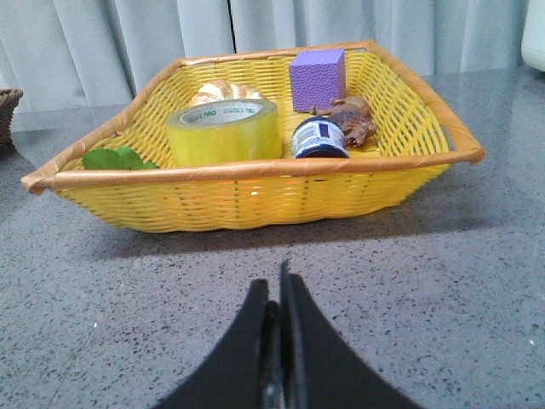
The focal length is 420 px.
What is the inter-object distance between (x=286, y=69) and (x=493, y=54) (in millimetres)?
362

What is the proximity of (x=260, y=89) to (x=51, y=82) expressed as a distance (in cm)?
41.3

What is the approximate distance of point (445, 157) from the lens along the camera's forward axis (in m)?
0.252

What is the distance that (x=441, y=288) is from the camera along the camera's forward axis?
0.237 metres

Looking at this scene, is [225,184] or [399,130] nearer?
[225,184]

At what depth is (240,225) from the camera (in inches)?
11.70

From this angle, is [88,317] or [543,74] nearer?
[88,317]

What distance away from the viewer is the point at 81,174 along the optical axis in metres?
0.260

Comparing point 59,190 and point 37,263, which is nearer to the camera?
point 59,190

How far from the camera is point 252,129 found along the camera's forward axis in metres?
0.375

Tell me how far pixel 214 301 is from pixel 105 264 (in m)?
0.097

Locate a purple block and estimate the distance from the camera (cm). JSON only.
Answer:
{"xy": [318, 78], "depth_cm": 50.7}

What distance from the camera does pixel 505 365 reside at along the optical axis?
7.38 inches

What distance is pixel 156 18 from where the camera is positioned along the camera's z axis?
0.711 meters

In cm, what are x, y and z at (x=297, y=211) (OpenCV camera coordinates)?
(1.9, 1.2, 28.9)

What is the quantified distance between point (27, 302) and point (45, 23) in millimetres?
615

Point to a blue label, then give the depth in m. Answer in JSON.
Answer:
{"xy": [319, 140], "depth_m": 0.316}

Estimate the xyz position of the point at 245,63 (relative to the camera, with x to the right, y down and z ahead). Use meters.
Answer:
(-0.034, -0.183, 0.588)

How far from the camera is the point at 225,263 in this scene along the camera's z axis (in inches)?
11.01
